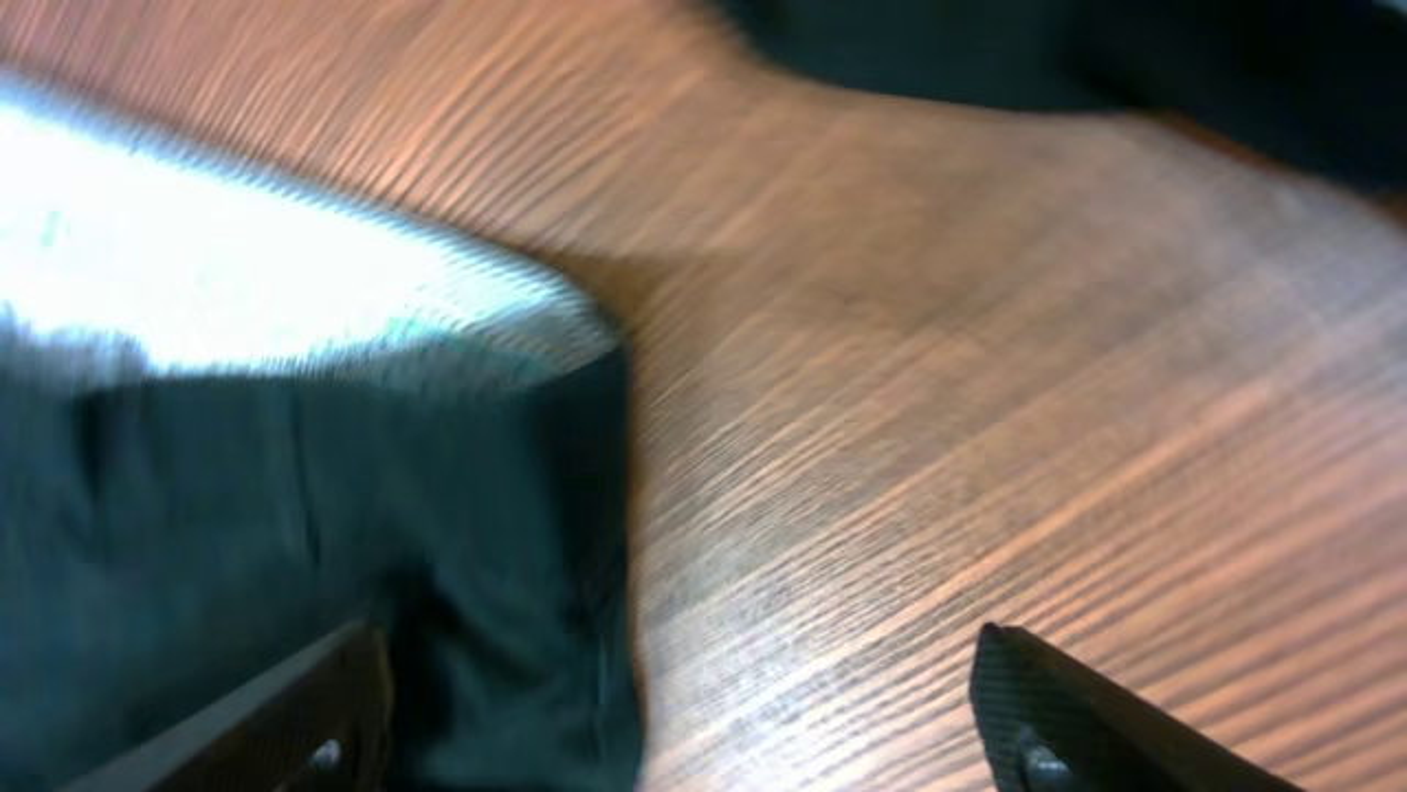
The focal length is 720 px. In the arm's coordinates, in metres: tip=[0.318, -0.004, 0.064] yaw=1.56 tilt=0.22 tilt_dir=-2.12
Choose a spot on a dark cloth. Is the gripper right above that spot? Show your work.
Dark cloth: at (236, 513)
Going straight down, the gripper lands at: (758, 447)
Gap right in the picture ~ -0.144 m
Gap up in the picture ~ -0.031 m
Picture right, in the arm's axes = (cos(yaw), sin(yaw)) = (cos(1.56), sin(1.56)) = (0.011, 1.000)
Picture up, in the arm's axes = (-sin(yaw), cos(yaw)) = (-1.000, 0.011)
Move = gap right * picture right + gap up * picture up = -0.144 * (0.011, 1.000) + (-0.031) * (-1.000, 0.011) = (0.029, -0.144) m
Target = tip + move = (0.318, -0.004) + (0.029, -0.144) = (0.347, -0.148) m
Length of the move = sqrt(0.029**2 + (-0.144)**2) = 0.147 m
Lined up (within 0.02 m)? 0.147 >= 0.02, so no
